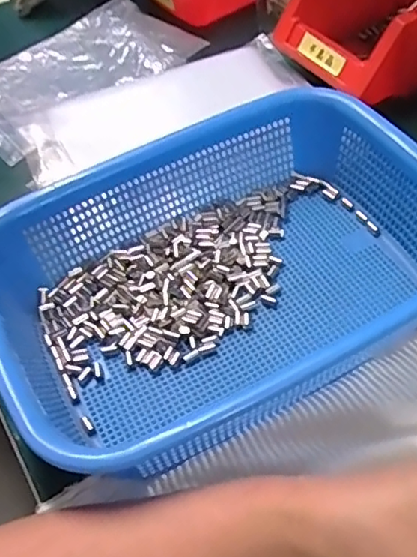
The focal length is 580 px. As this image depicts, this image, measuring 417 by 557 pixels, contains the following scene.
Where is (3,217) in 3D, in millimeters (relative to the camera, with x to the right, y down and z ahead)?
(-130, -38, 384)

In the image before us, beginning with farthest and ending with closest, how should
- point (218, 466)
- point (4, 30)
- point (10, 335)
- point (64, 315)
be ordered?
1. point (4, 30)
2. point (64, 315)
3. point (10, 335)
4. point (218, 466)

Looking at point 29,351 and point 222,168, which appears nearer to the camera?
point 29,351

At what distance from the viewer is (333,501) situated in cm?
24.4

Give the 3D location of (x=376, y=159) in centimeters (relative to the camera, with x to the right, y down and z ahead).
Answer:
(11.7, -8.3, 40.4)

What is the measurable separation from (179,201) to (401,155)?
16.2 cm

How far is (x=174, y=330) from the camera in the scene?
0.386m

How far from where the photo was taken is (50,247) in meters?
0.409

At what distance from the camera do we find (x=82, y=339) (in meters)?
0.394

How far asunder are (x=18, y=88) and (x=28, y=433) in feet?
1.430

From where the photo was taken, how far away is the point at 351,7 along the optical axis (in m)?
0.553

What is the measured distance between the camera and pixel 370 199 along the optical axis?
16.76 inches

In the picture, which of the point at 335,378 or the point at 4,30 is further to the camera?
the point at 4,30

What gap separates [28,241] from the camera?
1.314 feet

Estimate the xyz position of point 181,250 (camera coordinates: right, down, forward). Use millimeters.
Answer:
(-19, -20, 426)

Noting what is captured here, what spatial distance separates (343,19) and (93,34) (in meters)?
0.269

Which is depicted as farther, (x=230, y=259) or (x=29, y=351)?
(x=230, y=259)

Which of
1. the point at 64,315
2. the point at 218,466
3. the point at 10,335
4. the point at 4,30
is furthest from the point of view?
the point at 4,30

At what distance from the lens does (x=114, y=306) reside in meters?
0.405

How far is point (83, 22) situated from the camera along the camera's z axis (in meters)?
0.659

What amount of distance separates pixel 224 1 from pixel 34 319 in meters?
0.422

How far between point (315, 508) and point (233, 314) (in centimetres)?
16.9

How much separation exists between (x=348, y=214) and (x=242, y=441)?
202 millimetres
